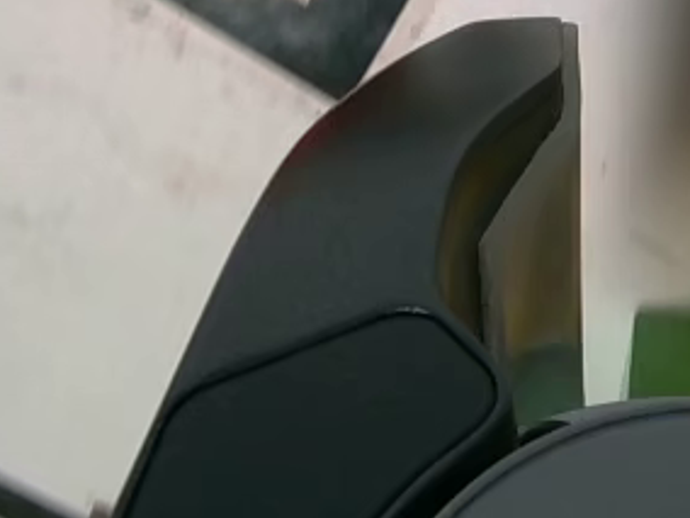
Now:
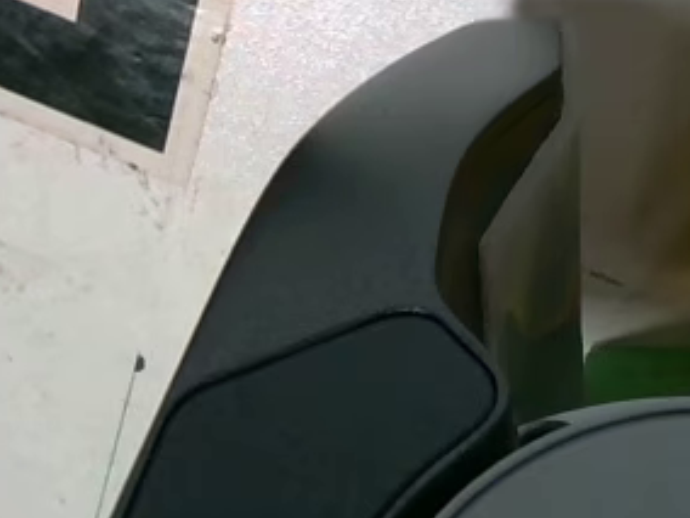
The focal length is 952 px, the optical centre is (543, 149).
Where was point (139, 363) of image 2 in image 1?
hidden
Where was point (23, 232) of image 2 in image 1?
[208, 156]
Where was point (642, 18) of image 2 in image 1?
out of view
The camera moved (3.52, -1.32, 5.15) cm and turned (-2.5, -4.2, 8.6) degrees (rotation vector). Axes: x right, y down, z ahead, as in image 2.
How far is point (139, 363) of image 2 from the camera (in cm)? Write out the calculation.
Same point in image 1: hidden, so can't triangulate
Depth by eye ≈ 18.7 cm
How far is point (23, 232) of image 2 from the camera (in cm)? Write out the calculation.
Same point in image 1: (208, 156)
Lens distortion: small
Corrected for the turn = (208, 156) rotated by (2.5, 4.2, -8.6) degrees = (286, 159)
Shift in x = 286 - 23 = 263 px
Pixels from centre = 286 - 543 = -257 px
Depth = (focal length · move right - pixels from centre · move ahead) / shift = (952 · 3.52 - (-257) · 5.15) / 263 = (3351.04 - (-1323.55)) / 263 = 4674.59 / 263 = 17.8 cm
